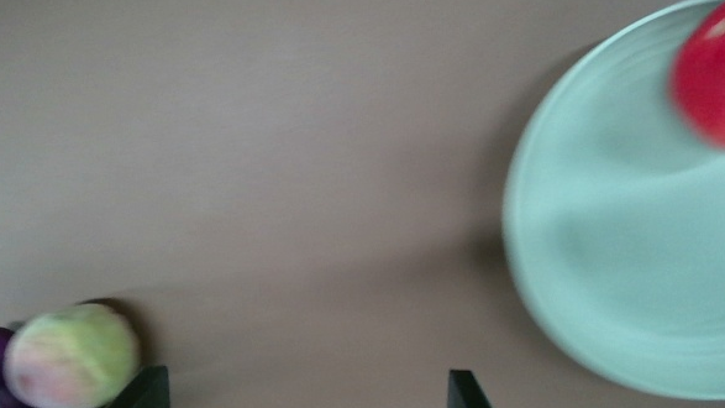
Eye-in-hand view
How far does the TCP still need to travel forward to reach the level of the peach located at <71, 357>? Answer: about 0.142 m
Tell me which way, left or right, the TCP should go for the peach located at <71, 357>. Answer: left
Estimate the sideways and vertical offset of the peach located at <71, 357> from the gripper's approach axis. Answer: left: 0.166 m / down: 0.057 m
